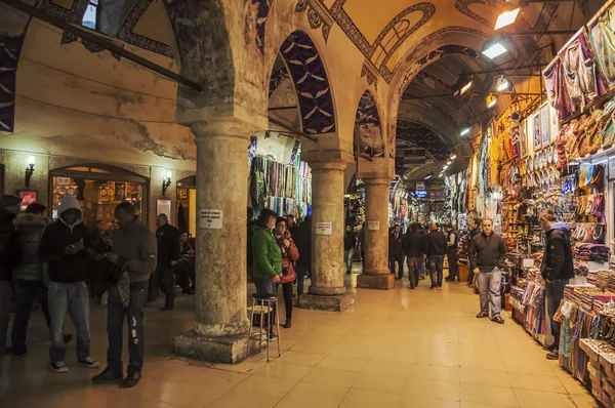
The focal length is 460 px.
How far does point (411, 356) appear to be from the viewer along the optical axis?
5176 mm

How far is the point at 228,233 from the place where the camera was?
4.97 meters

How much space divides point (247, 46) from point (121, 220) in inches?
92.4

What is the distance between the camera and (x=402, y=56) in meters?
10.2

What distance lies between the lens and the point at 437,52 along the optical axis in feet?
36.0

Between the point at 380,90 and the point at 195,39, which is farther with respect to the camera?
the point at 380,90

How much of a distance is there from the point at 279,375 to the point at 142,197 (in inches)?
253

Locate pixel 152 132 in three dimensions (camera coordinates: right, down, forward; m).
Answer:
(-3.27, -1.50, 9.62)

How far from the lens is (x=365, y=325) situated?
667 cm

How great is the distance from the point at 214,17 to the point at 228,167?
5.09ft

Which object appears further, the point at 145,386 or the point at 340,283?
the point at 340,283

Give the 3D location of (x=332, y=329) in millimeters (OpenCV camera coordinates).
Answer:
(352, 1758, 6391)

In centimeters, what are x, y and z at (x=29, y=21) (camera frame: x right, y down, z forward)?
(-419, -276, 688)

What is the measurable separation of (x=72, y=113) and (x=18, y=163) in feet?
4.30

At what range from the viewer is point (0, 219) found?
4773 millimetres

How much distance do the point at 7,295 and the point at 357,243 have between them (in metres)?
12.0

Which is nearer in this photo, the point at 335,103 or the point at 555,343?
the point at 555,343

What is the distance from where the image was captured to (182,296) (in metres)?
8.91

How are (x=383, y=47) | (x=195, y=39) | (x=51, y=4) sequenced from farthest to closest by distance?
1. (x=383, y=47)
2. (x=51, y=4)
3. (x=195, y=39)

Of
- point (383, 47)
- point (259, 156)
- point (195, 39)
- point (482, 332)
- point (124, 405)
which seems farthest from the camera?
point (259, 156)

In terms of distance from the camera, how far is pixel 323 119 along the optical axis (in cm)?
792

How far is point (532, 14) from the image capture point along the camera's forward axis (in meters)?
9.10

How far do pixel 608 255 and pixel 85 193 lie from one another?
904 cm
